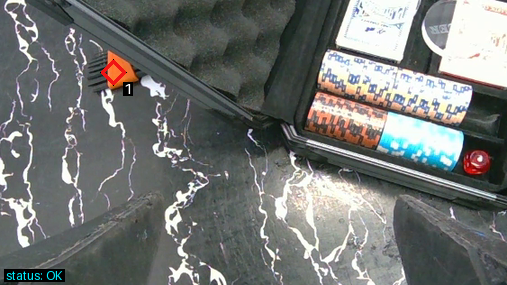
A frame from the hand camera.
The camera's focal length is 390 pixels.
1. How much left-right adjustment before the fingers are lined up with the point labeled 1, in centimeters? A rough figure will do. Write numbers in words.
eighteen centimetres to the left
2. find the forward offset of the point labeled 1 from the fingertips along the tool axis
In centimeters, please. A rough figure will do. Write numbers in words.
twenty-five centimetres
